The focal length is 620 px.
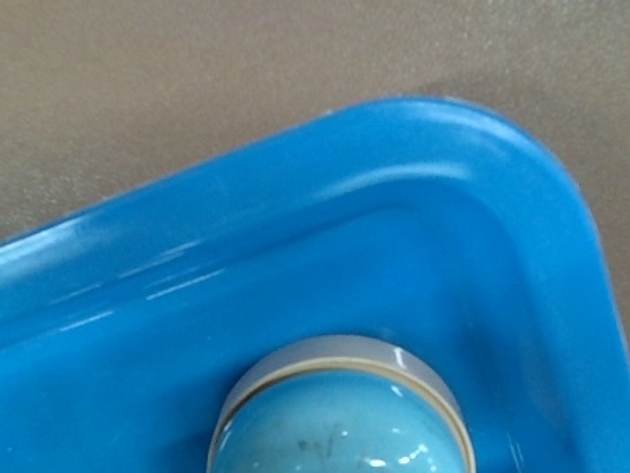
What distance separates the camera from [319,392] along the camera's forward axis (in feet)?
0.412

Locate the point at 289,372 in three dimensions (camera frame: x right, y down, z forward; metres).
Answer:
(-0.006, 0.031, 0.138)

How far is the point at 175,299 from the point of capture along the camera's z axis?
148mm

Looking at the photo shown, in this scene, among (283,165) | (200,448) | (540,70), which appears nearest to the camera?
(283,165)

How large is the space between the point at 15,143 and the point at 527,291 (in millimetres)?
119

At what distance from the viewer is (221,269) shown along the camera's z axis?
14.3cm

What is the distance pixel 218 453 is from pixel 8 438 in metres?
0.065

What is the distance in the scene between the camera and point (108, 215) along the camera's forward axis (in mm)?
119

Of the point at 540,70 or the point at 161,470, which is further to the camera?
the point at 161,470

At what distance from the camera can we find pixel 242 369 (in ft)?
0.497

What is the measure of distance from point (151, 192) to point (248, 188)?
0.74 inches

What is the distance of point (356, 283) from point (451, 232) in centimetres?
2.5

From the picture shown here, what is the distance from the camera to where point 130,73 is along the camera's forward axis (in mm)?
141

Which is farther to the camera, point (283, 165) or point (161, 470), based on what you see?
point (161, 470)

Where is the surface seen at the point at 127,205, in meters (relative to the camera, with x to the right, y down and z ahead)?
(-0.036, -0.006, 0.119)

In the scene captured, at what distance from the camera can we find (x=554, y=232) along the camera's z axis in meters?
0.109

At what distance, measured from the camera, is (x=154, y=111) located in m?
0.143

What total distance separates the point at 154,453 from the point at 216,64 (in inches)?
3.90

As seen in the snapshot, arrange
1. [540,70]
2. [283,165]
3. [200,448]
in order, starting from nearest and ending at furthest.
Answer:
[283,165] → [540,70] → [200,448]

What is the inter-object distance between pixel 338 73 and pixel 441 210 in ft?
0.125

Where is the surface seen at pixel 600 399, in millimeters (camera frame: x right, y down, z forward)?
(55, 31, 114)

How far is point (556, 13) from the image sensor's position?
0.134m

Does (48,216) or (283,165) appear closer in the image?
(283,165)
